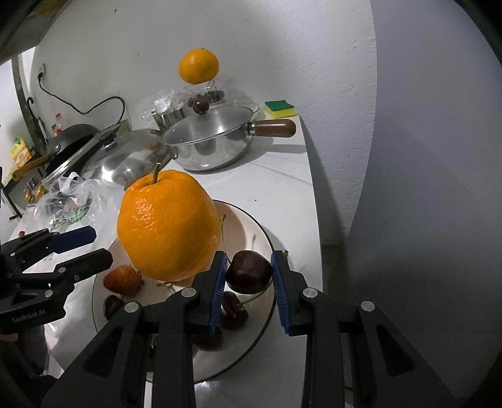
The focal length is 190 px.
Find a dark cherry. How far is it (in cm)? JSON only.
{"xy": [248, 271], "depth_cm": 10.6}
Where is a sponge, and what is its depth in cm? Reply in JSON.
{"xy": [279, 109], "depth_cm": 43.6}
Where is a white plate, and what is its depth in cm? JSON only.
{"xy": [260, 232], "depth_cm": 16.3}
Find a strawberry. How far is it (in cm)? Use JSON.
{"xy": [122, 280], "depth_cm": 14.2}
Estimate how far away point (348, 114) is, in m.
0.481
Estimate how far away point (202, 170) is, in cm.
30.7
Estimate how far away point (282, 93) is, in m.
0.481
